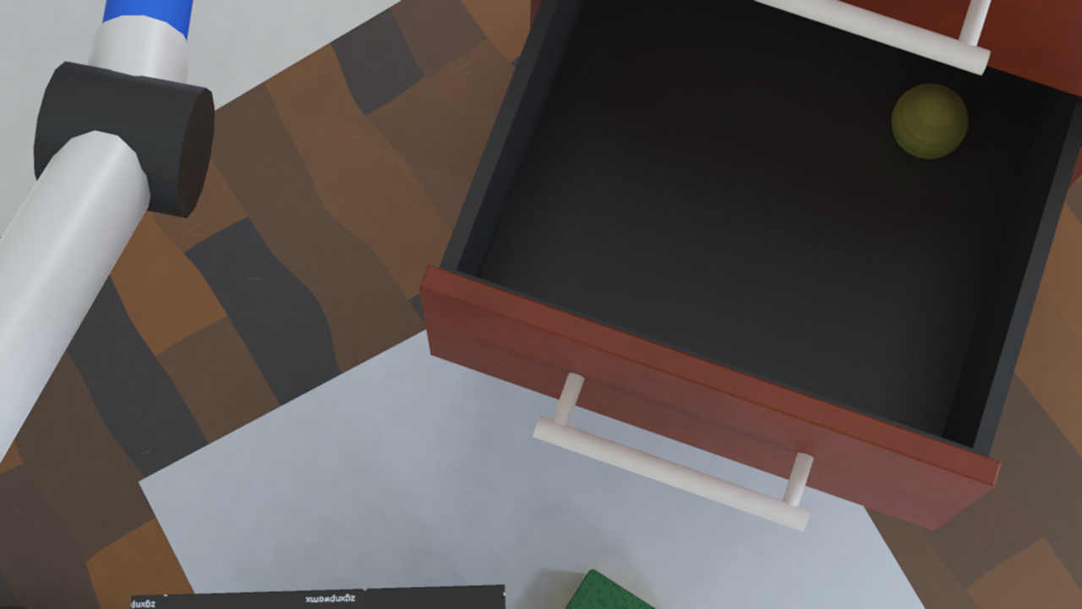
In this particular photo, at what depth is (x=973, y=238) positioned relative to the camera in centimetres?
103.0

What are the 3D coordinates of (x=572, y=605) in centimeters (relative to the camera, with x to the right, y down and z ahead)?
(2.0, 19.4, 124.9)

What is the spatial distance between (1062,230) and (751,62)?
39.5cm

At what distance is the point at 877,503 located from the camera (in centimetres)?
97.6

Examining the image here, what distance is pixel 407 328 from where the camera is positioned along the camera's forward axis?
1325 millimetres

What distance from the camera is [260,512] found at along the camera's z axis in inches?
50.77

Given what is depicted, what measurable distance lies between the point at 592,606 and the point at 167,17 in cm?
45.6

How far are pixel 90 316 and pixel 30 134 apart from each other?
769 mm

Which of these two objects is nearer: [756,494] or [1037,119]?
[756,494]

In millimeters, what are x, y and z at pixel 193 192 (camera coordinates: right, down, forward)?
(-201, -65, 1122)

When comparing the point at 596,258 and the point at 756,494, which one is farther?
the point at 596,258

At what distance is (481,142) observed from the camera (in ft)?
4.465

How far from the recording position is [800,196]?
1.035 meters

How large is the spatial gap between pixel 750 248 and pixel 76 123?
37.8 cm

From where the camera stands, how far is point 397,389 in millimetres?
1313

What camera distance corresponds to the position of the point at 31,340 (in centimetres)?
98.6

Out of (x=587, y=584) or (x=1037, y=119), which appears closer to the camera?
(x=1037, y=119)
